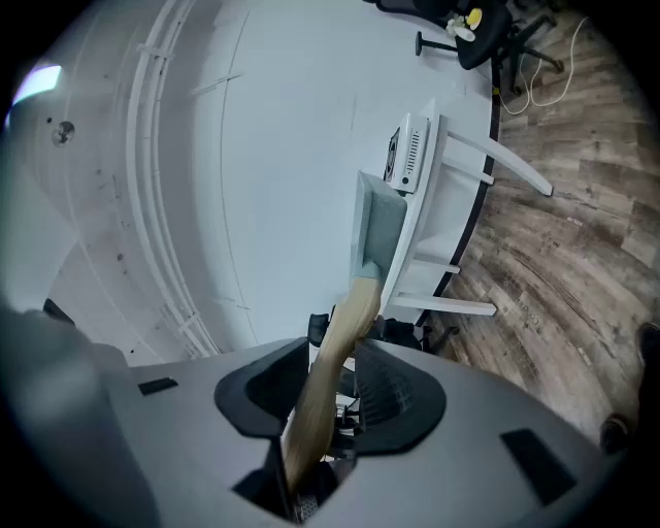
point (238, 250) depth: 145.8 cm
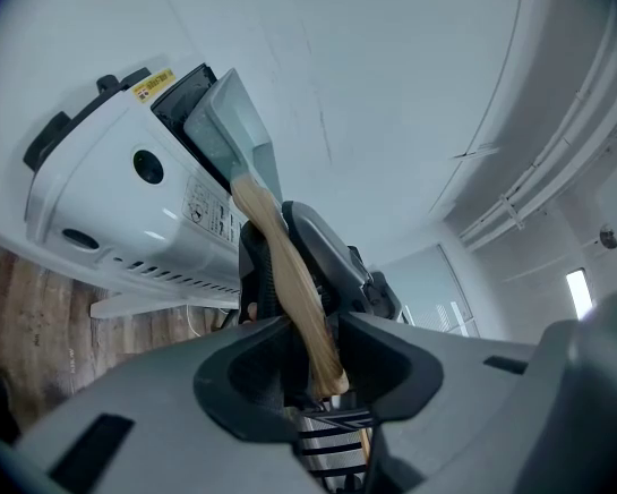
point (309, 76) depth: 40.8 cm
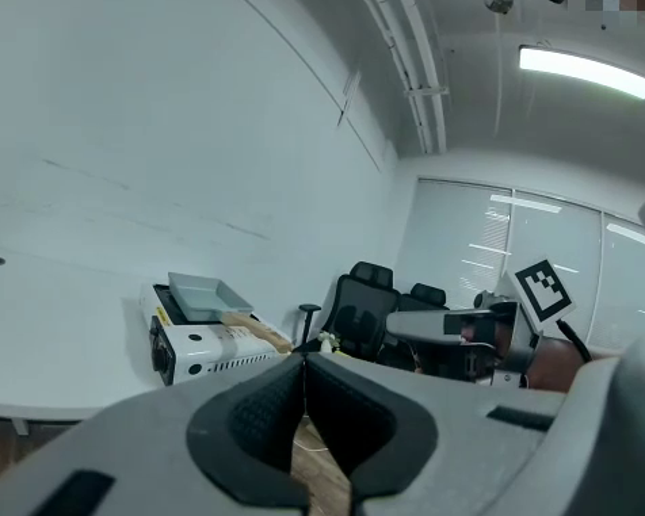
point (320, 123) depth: 120.1 cm
